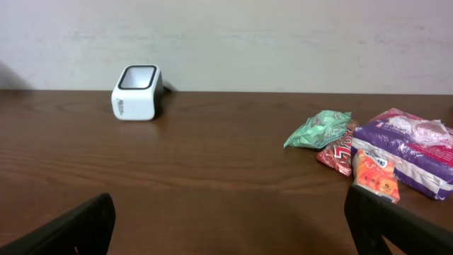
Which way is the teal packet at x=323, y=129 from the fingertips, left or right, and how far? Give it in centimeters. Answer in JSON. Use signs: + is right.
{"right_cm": 15.9}
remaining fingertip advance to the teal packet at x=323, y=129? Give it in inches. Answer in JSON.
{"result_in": 10.5}
